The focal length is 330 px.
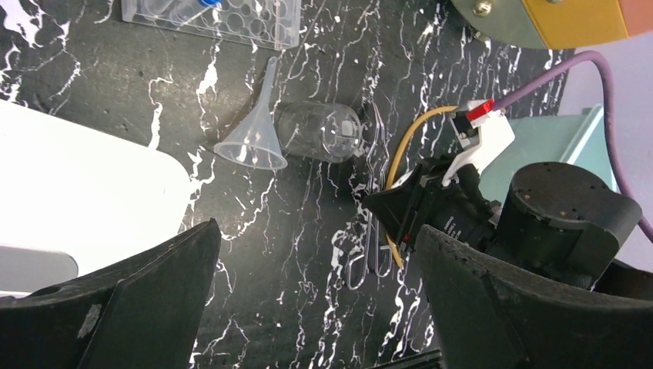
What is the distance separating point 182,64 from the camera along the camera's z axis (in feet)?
0.90

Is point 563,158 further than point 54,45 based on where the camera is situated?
Yes

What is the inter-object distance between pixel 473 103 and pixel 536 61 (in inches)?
17.77

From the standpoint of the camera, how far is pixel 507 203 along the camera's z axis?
234mm

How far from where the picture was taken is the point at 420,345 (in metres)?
0.57

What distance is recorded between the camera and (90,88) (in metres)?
0.24

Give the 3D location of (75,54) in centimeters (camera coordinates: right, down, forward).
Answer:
(-17.4, -9.5, 23.2)

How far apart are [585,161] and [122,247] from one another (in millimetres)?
651

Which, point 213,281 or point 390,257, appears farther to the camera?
point 390,257

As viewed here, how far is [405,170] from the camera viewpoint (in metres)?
0.46

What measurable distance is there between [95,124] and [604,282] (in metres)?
0.40

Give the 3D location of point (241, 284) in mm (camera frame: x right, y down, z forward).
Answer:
(-83, 101, 347)

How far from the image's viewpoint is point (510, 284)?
0.08m

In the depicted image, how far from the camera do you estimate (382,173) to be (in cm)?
43.3

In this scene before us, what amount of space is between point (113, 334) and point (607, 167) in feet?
2.20

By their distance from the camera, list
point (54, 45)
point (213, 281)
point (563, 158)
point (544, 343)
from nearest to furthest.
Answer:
point (544, 343)
point (54, 45)
point (213, 281)
point (563, 158)

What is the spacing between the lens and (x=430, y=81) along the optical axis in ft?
1.48

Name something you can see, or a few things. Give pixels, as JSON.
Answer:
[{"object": "clear beaker", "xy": [319, 133]}, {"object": "clear plastic funnel", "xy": [255, 138]}]
